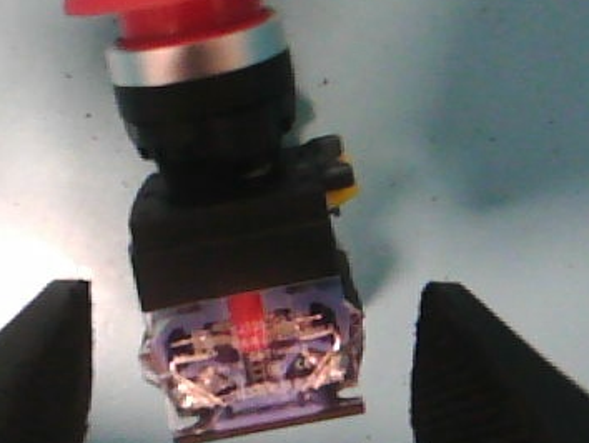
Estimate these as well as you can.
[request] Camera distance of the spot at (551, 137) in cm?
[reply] 16.7
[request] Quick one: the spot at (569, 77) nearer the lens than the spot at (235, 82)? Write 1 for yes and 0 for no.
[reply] 0
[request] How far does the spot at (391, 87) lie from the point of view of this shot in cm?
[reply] 16.4
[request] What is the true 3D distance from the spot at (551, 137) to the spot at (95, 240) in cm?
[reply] 9.5
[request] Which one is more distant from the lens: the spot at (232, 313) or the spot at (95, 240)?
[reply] spot at (95, 240)
